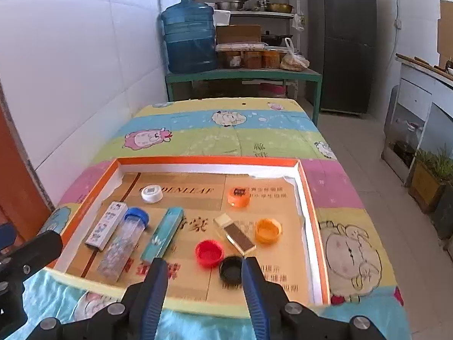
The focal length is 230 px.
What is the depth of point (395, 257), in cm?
75.5
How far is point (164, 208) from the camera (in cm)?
31.8
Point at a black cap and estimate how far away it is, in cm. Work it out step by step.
Pixel: (231, 268)
Edge pixels: (230, 256), (230, 288)
Size in the image = 288 - 256 = 32 px
True size ≈ 3.3 cm
Depth = focal length × true size / size in the image = 230 × 3.3 / 32 = 23.7 cm
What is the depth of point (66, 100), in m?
0.363
